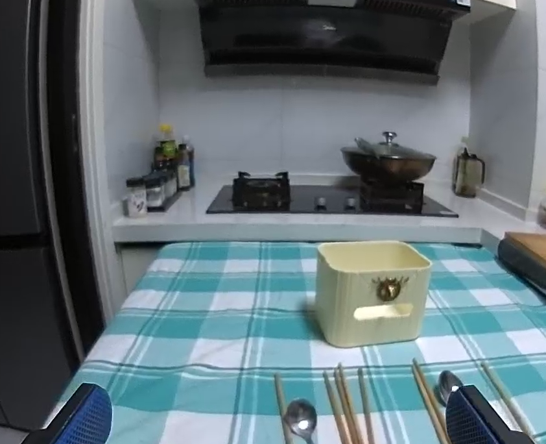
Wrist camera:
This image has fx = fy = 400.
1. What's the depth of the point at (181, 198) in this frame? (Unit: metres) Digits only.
1.341
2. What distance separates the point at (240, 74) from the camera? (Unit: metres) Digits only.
1.499
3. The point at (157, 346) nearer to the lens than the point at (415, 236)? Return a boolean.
True
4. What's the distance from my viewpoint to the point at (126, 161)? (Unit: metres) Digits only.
1.161
